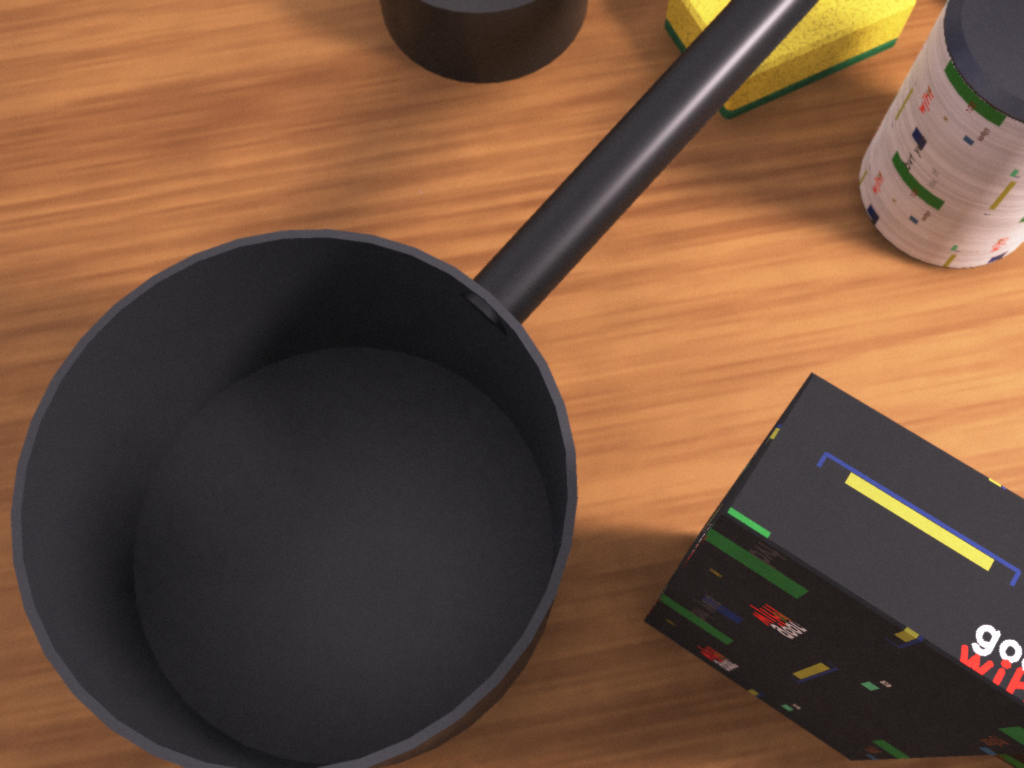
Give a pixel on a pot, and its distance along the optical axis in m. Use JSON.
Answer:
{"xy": [329, 470], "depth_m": 0.425}

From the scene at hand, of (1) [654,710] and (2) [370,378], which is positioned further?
(2) [370,378]

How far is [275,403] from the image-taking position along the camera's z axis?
434 millimetres

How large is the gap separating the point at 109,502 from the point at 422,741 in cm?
15.8

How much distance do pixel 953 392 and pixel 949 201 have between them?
0.254ft

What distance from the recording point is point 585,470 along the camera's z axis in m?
0.427

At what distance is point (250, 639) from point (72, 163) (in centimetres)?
22.5

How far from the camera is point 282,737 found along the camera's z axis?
0.392m

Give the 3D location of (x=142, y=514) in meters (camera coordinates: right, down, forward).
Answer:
(-0.141, 0.050, 0.420)

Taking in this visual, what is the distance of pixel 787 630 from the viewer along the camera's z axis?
0.951ft

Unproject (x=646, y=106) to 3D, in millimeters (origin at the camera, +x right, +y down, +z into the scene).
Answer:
(44, -90, 356)

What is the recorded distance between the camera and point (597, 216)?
353 mm

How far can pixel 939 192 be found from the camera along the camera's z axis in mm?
408

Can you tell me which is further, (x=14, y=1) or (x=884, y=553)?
(x=14, y=1)

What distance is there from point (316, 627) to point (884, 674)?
0.700ft

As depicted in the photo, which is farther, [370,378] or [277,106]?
[277,106]

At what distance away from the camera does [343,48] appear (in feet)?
1.624

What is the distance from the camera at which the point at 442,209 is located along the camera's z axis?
18.38 inches
